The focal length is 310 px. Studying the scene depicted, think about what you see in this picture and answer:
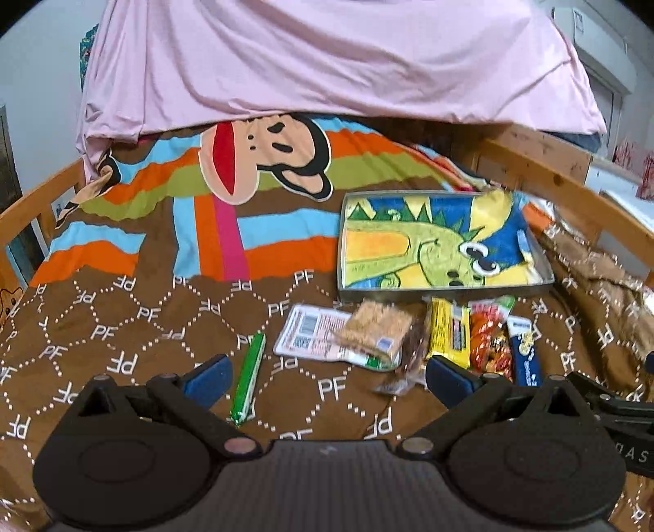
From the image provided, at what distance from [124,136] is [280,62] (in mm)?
451

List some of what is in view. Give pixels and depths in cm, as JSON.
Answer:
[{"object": "blue tube", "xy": [525, 354], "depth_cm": 33.3}, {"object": "white flat packet", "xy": [313, 334], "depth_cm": 39.9}, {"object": "yellow bar", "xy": [448, 338], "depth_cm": 34.0}, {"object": "metal tray", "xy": [446, 289], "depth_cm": 41.5}, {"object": "green stick pack", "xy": [247, 379], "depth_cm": 31.9}, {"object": "cracker pack", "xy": [376, 327], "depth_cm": 37.7}]

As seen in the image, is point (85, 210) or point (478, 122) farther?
point (478, 122)

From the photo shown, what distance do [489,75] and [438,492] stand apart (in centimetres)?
89.1

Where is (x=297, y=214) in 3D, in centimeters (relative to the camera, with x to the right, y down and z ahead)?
(-6.0, -13.1, 55.5)

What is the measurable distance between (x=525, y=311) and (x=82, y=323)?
0.633m

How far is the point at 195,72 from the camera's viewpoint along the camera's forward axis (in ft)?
2.010

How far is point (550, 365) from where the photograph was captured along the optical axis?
12.42 inches

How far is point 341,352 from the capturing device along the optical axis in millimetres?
368

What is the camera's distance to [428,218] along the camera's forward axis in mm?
577

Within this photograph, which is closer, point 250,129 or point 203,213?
point 203,213

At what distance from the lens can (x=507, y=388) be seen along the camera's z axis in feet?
0.265

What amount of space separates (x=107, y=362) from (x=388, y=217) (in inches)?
21.23

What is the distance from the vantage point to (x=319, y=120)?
67.3cm

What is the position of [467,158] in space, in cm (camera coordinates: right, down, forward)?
(42.2, -38.3, 80.4)

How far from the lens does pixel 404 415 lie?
297 millimetres

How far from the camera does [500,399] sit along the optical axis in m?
0.076

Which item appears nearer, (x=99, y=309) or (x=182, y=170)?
(x=99, y=309)
